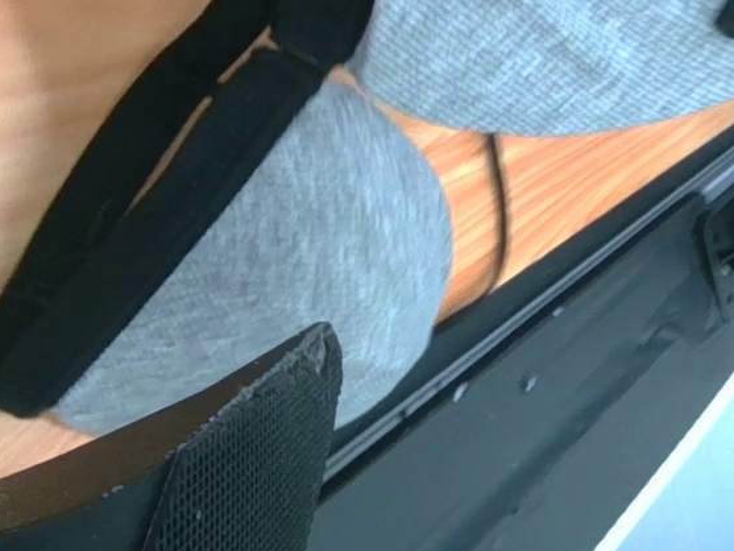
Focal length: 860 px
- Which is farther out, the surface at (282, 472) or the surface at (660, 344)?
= surface at (660, 344)
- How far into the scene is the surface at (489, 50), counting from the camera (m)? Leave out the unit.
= 0.223
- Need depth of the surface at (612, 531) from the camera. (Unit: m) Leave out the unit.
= 0.423
